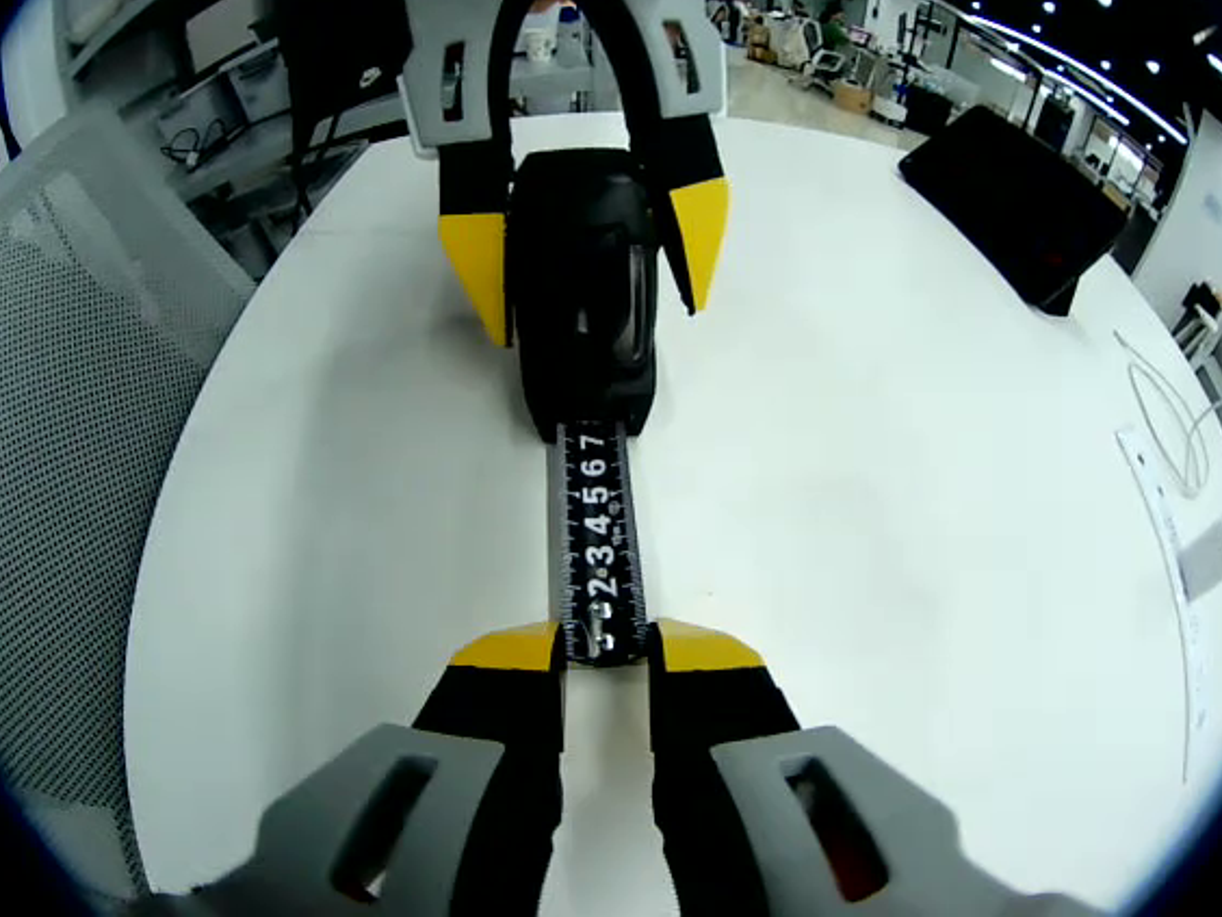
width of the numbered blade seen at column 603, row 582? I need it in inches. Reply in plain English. Edge to edge, the numbered blade seen at column 603, row 582 spans 0.9 inches.
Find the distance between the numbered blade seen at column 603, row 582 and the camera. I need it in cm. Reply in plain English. In camera coordinates, the numbered blade seen at column 603, row 582 has a depth of 12.5 centimetres.
